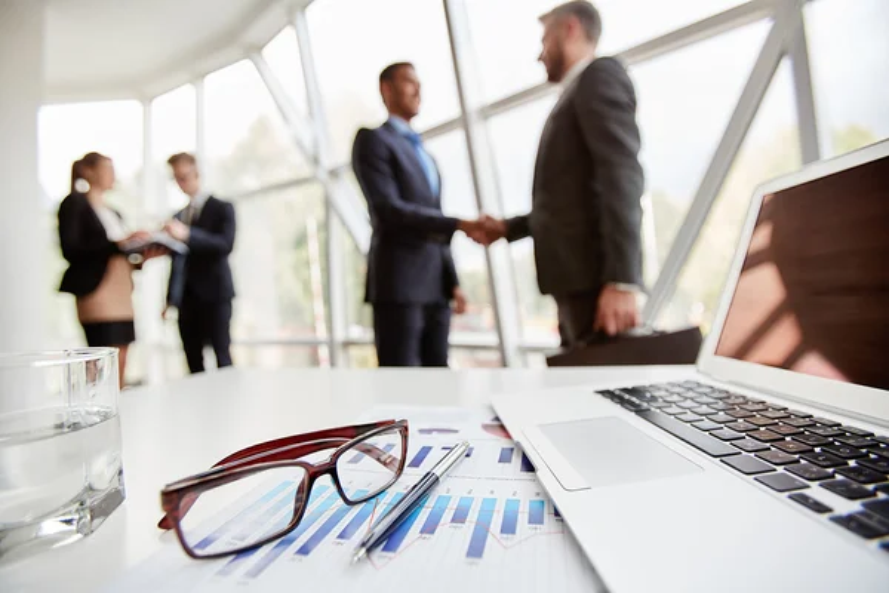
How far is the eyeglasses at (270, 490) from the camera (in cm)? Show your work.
Edge pixels: (170, 528), (408, 427)
Real span parallel to the image plane ≈ 20.4 cm
Apparent span = sqrt((408 - 170)^2 + (528 - 427)^2) = 259 px
Focal length ≈ 430 px
Distance from the camera = focal length * real span / apparent span = 430 * 20.4 / 259 = 33.9 cm
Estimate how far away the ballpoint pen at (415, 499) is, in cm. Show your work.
Edge pixels: (468, 442), (353, 558)
Real span parallel to the image plane ≈ 12.0 cm
Apparent span = sqrt((468 - 353)^2 + (558 - 442)^2) = 163 px
Distance from the camera = focal length * real span / apparent span = 430 * 12.0 / 163 = 31.7 cm
